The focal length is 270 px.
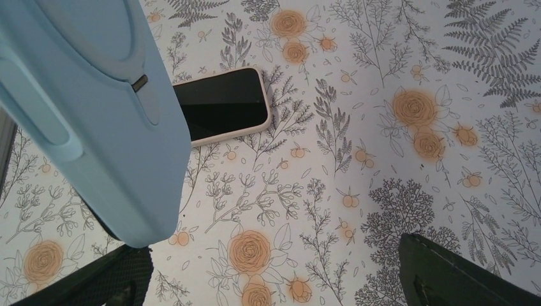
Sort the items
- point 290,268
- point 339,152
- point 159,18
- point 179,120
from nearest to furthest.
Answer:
point 179,120, point 290,268, point 339,152, point 159,18

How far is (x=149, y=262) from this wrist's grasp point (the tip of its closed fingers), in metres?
0.046

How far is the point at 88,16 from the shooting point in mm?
73

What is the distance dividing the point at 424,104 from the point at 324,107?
10.4 centimetres

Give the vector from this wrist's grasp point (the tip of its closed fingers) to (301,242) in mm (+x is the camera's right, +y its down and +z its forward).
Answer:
(26, 47, 158)

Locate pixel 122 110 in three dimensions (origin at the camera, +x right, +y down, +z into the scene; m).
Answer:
(-0.043, -0.013, 0.079)

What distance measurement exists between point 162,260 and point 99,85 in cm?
22.9

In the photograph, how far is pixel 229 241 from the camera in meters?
0.258

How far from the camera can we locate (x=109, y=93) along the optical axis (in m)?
0.074

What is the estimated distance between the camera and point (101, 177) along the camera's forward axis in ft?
0.219

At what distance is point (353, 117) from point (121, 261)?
0.253 metres

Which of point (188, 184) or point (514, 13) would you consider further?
point (514, 13)

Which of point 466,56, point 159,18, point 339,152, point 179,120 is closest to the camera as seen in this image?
point 179,120

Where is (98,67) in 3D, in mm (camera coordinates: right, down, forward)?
(-46, -23, 71)

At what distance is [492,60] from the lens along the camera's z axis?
292 millimetres

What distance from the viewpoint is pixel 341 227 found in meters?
0.255

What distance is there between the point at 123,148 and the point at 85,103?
0.050 feet

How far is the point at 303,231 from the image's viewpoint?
0.256 meters

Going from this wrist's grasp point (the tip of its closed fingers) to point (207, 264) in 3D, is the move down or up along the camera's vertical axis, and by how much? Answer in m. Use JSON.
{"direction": "down", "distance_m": 0.067}

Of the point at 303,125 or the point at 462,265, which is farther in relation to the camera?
the point at 303,125

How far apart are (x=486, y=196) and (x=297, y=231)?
0.180 m

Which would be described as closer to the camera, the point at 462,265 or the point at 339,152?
the point at 462,265

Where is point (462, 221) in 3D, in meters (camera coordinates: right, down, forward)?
(0.175, 0.060, 0.248)

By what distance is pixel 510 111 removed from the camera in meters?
0.275

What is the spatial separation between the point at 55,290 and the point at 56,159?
30mm

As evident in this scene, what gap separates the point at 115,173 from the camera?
0.224 ft

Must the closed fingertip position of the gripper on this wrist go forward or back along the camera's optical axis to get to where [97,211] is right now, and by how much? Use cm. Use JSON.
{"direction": "back", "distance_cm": 2.4}
